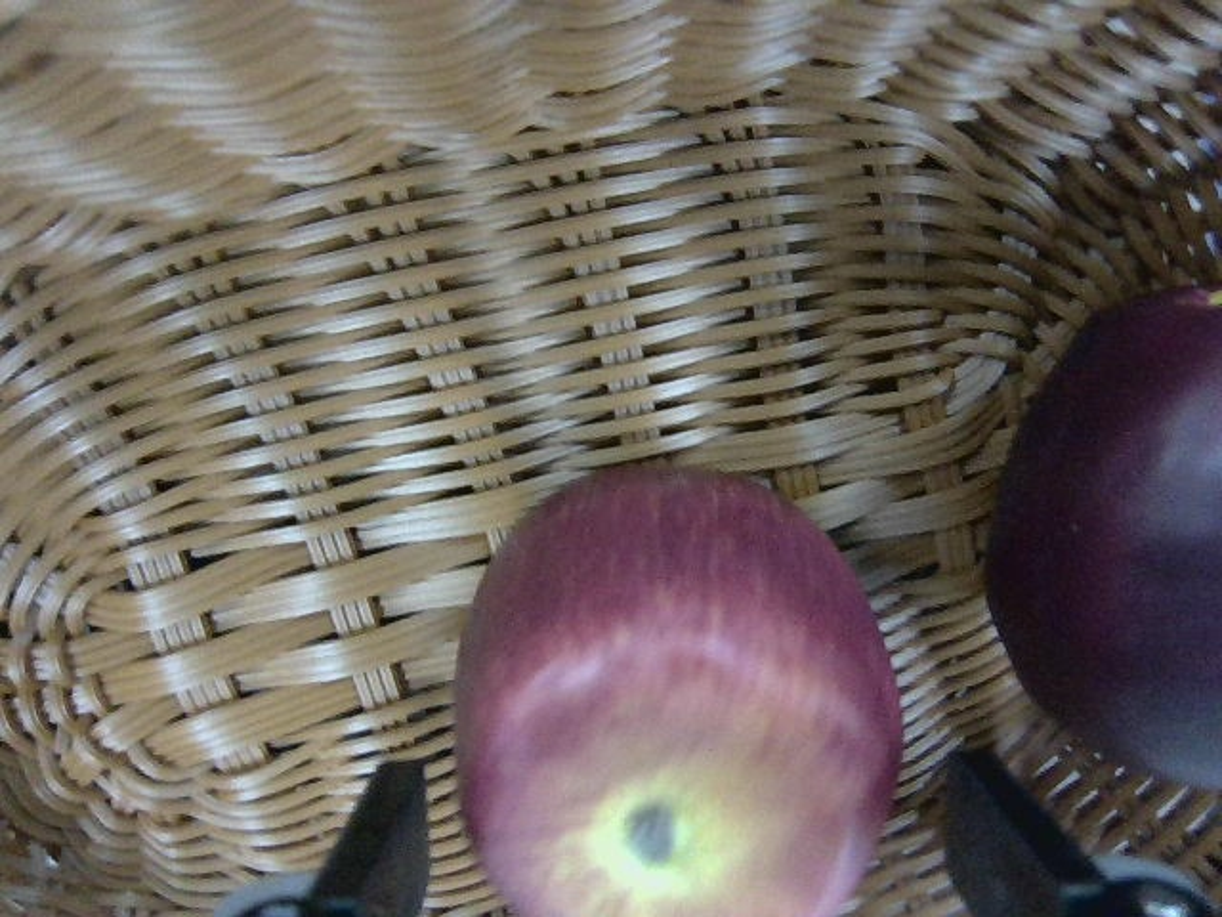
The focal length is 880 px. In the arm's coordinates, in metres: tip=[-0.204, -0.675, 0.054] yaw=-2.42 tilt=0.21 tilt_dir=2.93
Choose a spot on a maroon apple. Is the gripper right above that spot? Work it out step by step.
Maroon apple: at (1127, 537)
Where the gripper would land: (682, 784)
Offset right in the picture ≈ 0.065 m
Offset up in the picture ≈ 0.051 m
Picture right, in the arm's axes = (cos(yaw), sin(yaw)) = (cos(-2.42), sin(-2.42)) = (-0.751, -0.661)
Picture up, in the arm's axes = (-sin(yaw), cos(yaw)) = (0.661, -0.751)
Move = offset right × picture right + offset up × picture up = 0.065 × (-0.751, -0.661) + 0.051 × (0.661, -0.751) = (-0.015, -0.081) m
New position = tip + move = (-0.204, -0.675) + (-0.015, -0.081) = (-0.219, -0.756) m
Distance to move = √((-0.015)² + (-0.081)²) = 0.082 m
Lined up (within 0.02 m)? 0.082 ≥ 0.02, so no
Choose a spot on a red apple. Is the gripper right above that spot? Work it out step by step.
Red apple: at (678, 726)
Where the gripper would land: (682, 784)
Offset right in the picture ≈ -0.007 m
Offset up in the picture ≈ 0.029 m
Picture right, in the arm's axes = (cos(yaw), sin(yaw)) = (cos(-2.42), sin(-2.42)) = (-0.751, -0.661)
Picture up, in the arm's axes = (-sin(yaw), cos(yaw)) = (0.661, -0.751)
Move = offset right × picture right + offset up × picture up = -0.007 × (-0.751, -0.661) + 0.029 × (0.661, -0.751) = (0.024, -0.017) m
New position = tip + move = (-0.204, -0.675) + (0.024, -0.017) = (-0.180, -0.692) m
Distance to move = √(0.024² + (-0.017)²) = 0.029 m
Lined up (within 0.02 m)? 0.029 ≥ 0.02, so no
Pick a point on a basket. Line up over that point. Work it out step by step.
Basket: at (478, 383)
Where the gripper would land: (682, 784)
Offset right in the picture ≈ -0.034 m
Offset up in the picture ≈ 0.069 m
Picture right, in the arm's axes = (cos(yaw), sin(yaw)) = (cos(-2.42), sin(-2.42)) = (-0.751, -0.661)
Picture up, in the arm's axes = (-sin(yaw), cos(yaw)) = (0.661, -0.751)
Move = offset right × picture right + offset up × picture up = -0.034 × (-0.751, -0.661) + 0.069 × (0.661, -0.751) = (0.071, -0.029) m
New position = tip + move = (-0.204, -0.675) + (0.071, -0.029) = (-0.133, -0.704) m
Distance to move = √(0.071² + (-0.029)²) = 0.077 m
Lined up before moving (within 0.02 m)? 0.077 ≥ 0.02, so no
